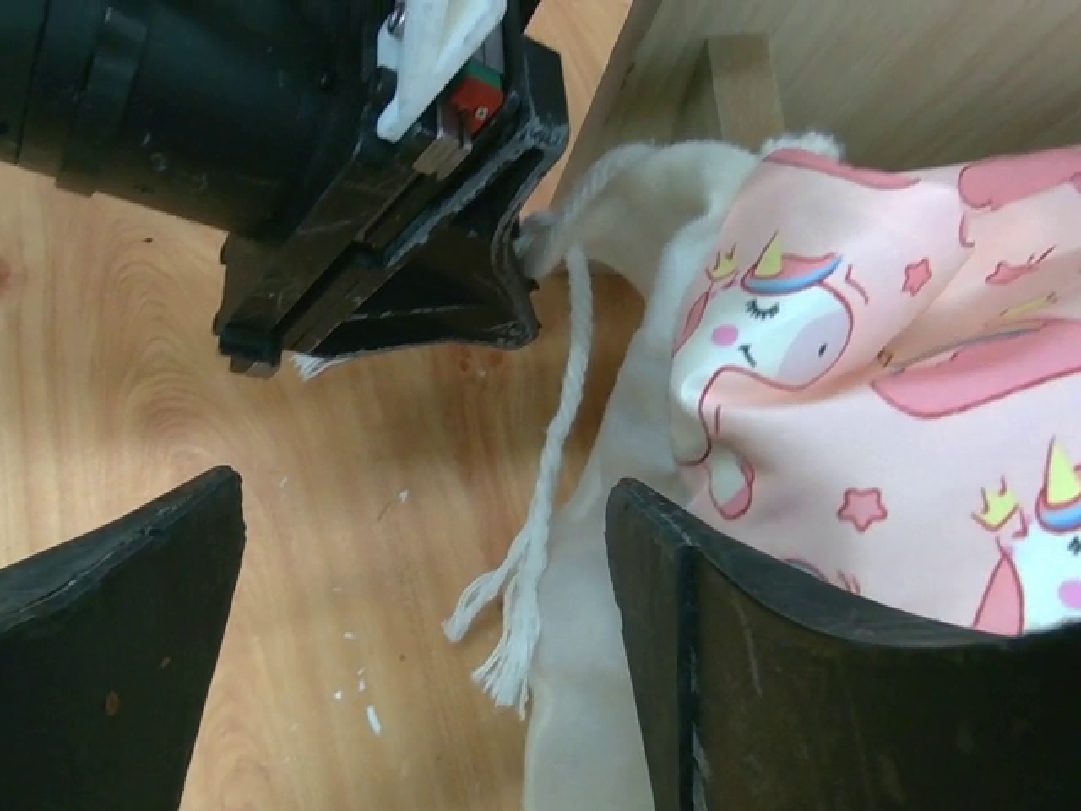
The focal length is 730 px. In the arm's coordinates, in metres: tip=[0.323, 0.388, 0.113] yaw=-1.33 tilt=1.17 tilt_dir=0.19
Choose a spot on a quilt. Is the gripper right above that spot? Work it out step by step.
Quilt: pixel (924, 357)
Spot straight below the gripper: (404, 537)
Error right in the image ≈ 0.079 m
Error up in the image ≈ 0.015 m
Image right, in the arm's axes = (cos(yaw), sin(yaw)) = (cos(-1.33), sin(-1.33)) = (0.238, -0.971)
Image up, in the arm's axes = (-sin(yaw), cos(yaw)) = (0.971, 0.238)
Move = error right * image right + error up * image up = 0.079 * (0.238, -0.971) + 0.015 * (0.971, 0.238) = (0.033, -0.073) m
Goal = tip + move = (0.323, 0.388) + (0.033, -0.073) = (0.356, 0.315) m
Distance to move = sqrt(0.033^2 + (-0.073)^2) = 0.080 m
Lined up (within 0.02 m)? 0.080 >= 0.02, so no
